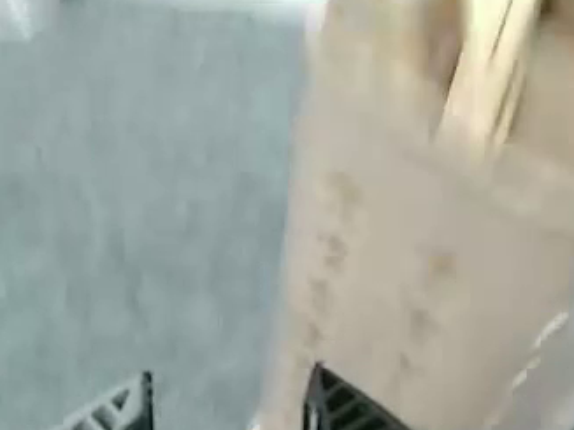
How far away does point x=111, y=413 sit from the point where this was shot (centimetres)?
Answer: 11.4 centimetres.
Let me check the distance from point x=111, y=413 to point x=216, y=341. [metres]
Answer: 0.191 metres.
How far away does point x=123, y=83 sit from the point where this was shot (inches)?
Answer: 15.6 inches.
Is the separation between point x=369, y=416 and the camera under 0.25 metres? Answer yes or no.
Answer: Yes.
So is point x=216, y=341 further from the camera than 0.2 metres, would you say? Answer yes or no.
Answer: Yes.
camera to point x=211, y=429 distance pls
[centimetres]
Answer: 27.9 centimetres.
